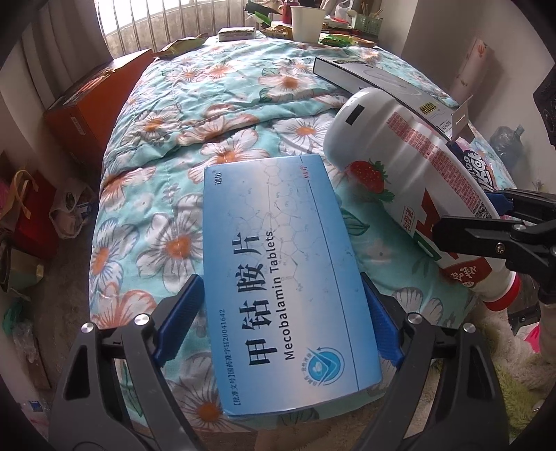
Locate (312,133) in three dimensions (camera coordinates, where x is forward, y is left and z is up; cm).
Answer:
(18.1, -3.0, 8.0)

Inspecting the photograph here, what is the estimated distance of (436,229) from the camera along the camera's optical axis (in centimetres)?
8.5

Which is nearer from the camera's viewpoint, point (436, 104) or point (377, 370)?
point (377, 370)

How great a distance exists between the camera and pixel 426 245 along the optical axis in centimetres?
11.0

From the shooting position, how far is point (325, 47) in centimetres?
30.8

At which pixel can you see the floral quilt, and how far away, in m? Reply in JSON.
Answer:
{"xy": [195, 115], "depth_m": 0.182}

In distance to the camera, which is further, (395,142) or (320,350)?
(395,142)

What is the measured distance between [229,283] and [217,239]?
0.022 meters

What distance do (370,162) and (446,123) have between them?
138 millimetres

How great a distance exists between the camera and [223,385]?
64mm

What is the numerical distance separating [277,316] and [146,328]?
0.052m

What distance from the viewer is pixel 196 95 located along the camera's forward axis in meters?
0.194

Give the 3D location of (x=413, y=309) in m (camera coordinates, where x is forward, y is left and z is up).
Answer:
(0.108, -0.085, -0.057)

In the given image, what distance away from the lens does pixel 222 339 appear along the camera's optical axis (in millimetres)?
74

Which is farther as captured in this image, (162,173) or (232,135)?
(232,135)

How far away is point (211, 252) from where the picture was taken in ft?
0.304

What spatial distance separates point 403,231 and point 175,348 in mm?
154

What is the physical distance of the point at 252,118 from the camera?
17.9 centimetres
